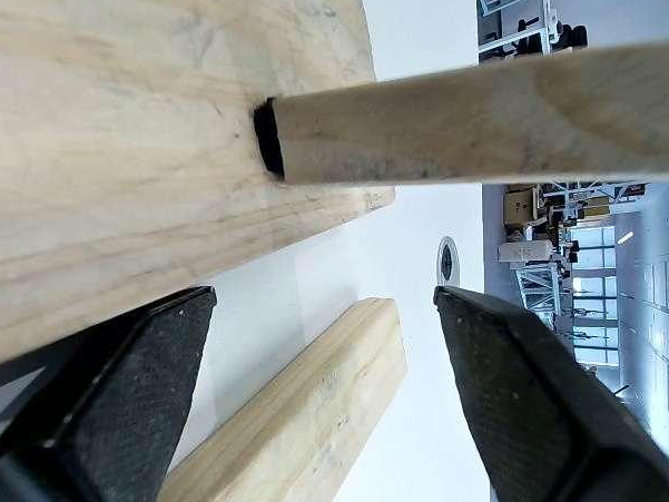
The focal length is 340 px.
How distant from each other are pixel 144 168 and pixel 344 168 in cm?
3.9

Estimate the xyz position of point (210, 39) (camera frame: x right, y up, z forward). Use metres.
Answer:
(-0.026, 0.044, 0.074)

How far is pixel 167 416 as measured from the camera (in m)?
0.07

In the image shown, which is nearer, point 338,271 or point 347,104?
point 347,104

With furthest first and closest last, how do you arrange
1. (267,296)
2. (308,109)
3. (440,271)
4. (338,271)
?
(440,271) > (338,271) > (267,296) > (308,109)

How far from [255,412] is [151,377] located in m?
0.05

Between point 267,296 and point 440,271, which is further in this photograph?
point 440,271

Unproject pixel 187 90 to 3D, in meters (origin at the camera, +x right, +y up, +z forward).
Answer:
(-0.029, 0.031, 0.069)

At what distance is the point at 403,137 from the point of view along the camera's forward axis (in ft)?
0.22

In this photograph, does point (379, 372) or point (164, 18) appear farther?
point (379, 372)

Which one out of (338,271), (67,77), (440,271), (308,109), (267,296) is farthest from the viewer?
(440,271)

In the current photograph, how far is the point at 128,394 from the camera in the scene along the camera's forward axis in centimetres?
5.8

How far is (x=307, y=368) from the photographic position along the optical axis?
119 mm

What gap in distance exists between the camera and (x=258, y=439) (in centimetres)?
9.2

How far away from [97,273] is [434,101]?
64 millimetres

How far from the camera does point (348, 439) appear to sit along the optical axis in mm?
123

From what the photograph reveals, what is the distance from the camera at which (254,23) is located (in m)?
0.08

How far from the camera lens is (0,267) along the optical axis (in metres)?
0.04

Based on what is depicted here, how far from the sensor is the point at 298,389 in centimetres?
11.0

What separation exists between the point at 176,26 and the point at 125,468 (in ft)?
0.27

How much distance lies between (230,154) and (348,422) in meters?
0.10

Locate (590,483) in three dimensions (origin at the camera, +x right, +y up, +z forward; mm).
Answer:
(38, -35, 48)
